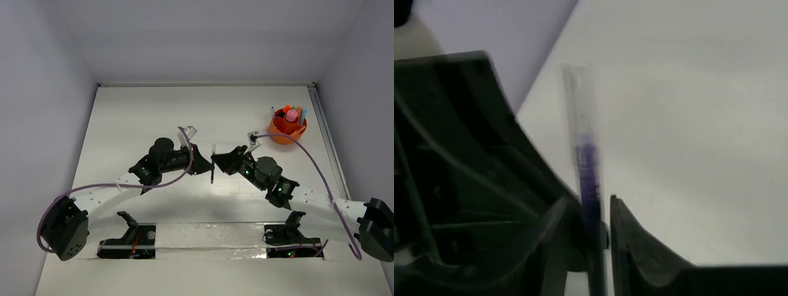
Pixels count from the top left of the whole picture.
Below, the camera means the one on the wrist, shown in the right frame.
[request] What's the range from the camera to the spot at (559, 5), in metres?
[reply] 0.752 metres.
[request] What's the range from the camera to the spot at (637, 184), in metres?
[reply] 0.403 metres.
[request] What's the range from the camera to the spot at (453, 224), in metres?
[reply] 0.165 metres.
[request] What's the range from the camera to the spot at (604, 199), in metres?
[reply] 0.433 metres.
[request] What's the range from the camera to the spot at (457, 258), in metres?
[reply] 0.170 metres.
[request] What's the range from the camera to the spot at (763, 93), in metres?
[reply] 0.332 metres.
